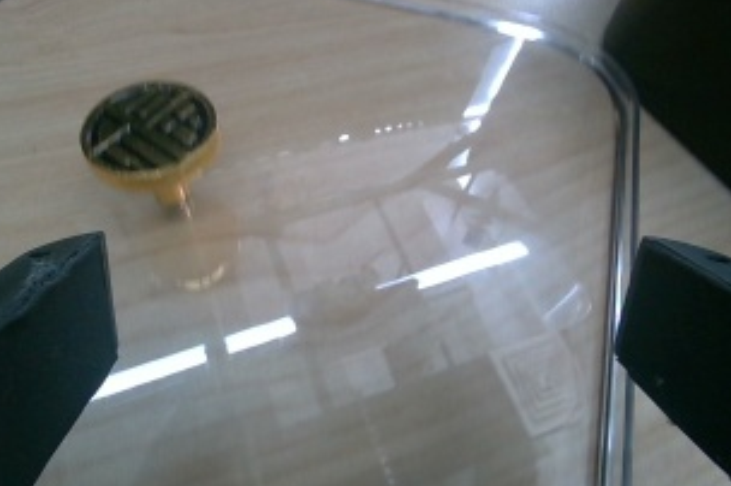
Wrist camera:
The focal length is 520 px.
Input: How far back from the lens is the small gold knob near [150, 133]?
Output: Close to 4.9in.
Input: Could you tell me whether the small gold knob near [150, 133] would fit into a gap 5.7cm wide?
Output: yes
